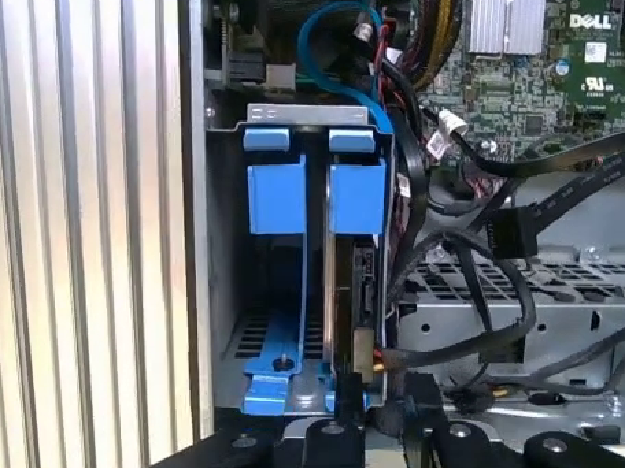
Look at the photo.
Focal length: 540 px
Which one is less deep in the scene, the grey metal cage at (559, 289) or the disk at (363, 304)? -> Closer: the disk
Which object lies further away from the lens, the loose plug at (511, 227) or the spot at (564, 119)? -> The spot at (564, 119) is more distant.
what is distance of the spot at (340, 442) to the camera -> It's roughly 11.2 centimeters from the lens.
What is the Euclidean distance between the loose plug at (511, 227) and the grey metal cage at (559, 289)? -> 17.7 centimeters or so.
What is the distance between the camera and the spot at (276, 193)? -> Around 20.2 centimeters.
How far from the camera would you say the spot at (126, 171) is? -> Depth: 35.6 centimeters.
